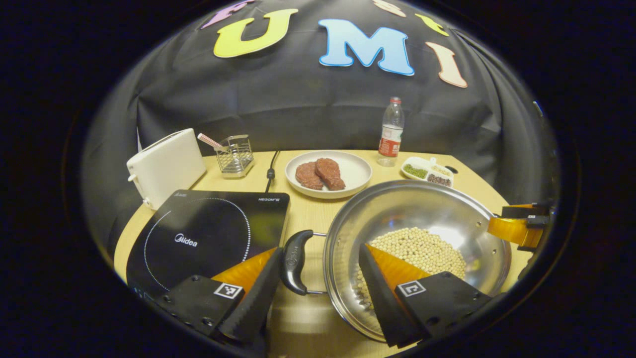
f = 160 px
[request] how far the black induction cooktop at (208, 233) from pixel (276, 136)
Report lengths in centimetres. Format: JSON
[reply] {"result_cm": 45.6}
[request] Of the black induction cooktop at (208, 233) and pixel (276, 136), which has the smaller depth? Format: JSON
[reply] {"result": "black induction cooktop at (208, 233)"}
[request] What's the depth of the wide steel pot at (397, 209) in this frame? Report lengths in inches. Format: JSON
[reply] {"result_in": 9.4}
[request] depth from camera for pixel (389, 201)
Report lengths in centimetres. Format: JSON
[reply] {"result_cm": 23.3}
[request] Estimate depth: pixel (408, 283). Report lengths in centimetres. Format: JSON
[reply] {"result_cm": 6.6}
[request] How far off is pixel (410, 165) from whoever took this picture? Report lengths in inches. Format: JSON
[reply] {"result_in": 16.8}
